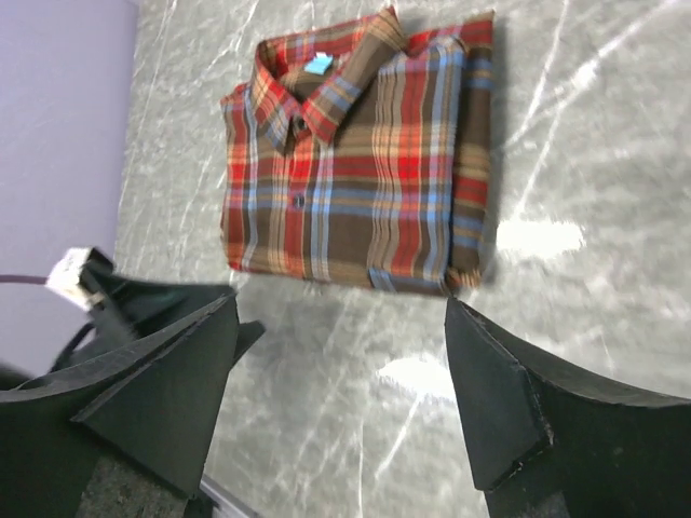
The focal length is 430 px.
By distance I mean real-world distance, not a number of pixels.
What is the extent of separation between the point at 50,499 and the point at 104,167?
808mm

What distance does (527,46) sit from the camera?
0.31 m

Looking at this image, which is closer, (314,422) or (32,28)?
(314,422)

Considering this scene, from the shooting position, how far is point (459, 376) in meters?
0.13

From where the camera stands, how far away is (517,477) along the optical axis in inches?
3.21

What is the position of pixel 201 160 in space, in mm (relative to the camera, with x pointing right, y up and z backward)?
(-209, 132, -580)

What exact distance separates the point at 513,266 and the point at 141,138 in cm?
64.9

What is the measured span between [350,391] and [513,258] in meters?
0.19

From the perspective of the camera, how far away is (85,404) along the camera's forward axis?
6.7 centimetres

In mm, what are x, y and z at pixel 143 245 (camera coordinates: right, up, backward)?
(-337, 18, -675)

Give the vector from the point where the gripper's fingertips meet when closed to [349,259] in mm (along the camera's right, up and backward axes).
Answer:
(1, 16, -209)

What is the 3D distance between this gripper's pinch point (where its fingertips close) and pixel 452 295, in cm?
20.1

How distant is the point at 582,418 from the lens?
58mm

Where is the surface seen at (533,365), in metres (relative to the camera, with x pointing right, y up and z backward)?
(0.037, -0.022, -0.087)

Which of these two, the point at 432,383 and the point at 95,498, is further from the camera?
the point at 432,383

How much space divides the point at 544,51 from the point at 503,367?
0.953ft

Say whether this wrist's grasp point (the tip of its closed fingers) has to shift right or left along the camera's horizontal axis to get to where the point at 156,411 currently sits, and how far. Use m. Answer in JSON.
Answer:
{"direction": "left", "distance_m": 0.037}

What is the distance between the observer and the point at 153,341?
0.10 meters

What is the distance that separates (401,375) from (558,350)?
12.9cm

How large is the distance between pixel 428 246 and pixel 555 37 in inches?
6.77

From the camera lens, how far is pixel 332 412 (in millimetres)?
404

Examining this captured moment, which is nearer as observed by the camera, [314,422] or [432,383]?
[432,383]

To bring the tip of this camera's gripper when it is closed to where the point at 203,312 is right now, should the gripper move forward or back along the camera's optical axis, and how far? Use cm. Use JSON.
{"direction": "back", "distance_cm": 2.2}

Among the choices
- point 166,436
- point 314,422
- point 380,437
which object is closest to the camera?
point 166,436

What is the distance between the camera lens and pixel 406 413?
0.35 metres

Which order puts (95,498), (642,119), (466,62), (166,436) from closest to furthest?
1. (95,498)
2. (166,436)
3. (642,119)
4. (466,62)

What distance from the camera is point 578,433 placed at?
0.06 metres
